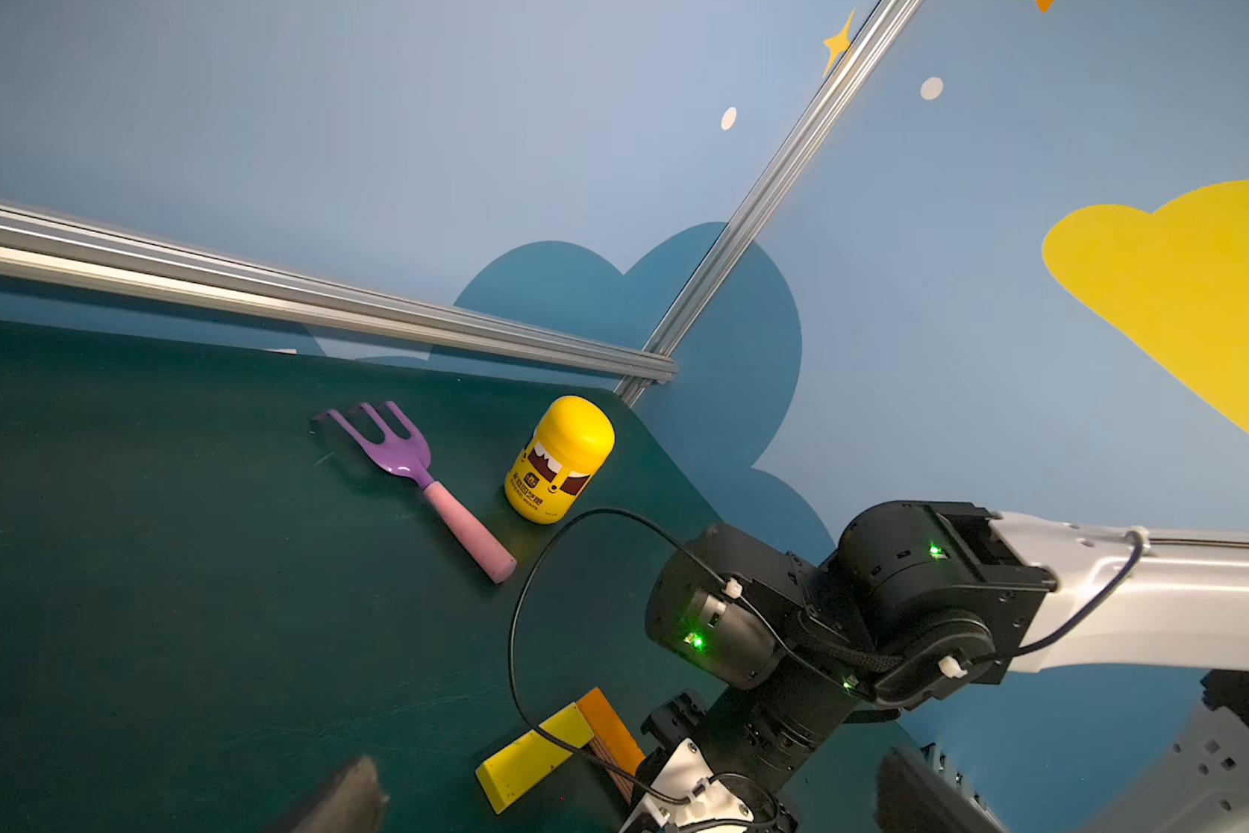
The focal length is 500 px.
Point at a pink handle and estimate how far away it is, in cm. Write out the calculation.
Pixel: (479, 543)
Endpoints: (430, 484), (509, 576)
Size in the image = √((509 - 430)² + (576 - 484)²) = 121 px
True size ≈ 9.8 cm
Distance from the camera = focal length × true size / size in the image = 500 × 9.8 / 121 = 40.5 cm
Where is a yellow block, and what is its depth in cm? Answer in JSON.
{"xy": [528, 758], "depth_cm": 32.4}
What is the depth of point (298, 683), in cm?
28.7
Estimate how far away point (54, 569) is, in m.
0.257
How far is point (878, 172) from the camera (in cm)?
65.8
